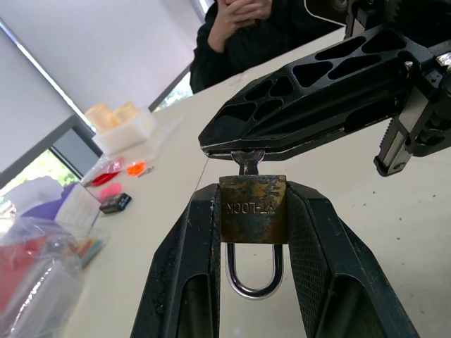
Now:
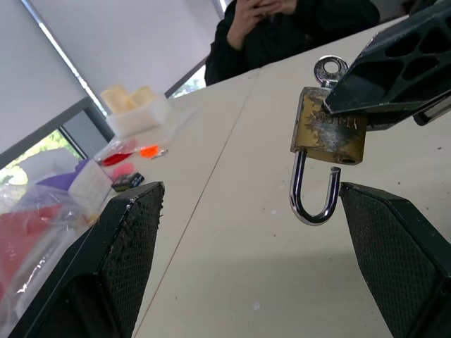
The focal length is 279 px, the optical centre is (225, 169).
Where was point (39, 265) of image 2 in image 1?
[25, 304]
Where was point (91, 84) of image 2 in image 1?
[76, 101]
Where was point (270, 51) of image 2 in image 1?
[252, 52]
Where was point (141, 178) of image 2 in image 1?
[129, 198]
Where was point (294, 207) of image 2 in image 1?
moved
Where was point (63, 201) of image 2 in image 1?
[48, 232]
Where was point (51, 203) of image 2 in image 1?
[36, 235]
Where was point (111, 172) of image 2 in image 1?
[99, 194]
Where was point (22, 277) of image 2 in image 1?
[10, 315]
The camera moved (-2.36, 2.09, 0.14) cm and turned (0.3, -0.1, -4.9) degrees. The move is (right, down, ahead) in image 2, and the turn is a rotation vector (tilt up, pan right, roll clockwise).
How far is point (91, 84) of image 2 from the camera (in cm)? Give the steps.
Same point in image 1: (76, 101)
Lens distortion: small
Corrected for the turn = (76, 101) rotated by (-0.3, 0.1, 4.9) degrees = (83, 90)
Parallax in x = 83 − 91 = -8 px, too small to triangulate
Estimated depth ≈ 89.3 cm
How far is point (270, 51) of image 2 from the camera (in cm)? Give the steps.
Same point in image 1: (252, 52)
Lens distortion: small
Corrected for the turn = (252, 52) rotated by (-0.3, 0.1, 4.9) degrees = (262, 56)
Parallax in x = 262 − 270 = -8 px, too small to triangulate
Estimated depth ≈ 89.0 cm
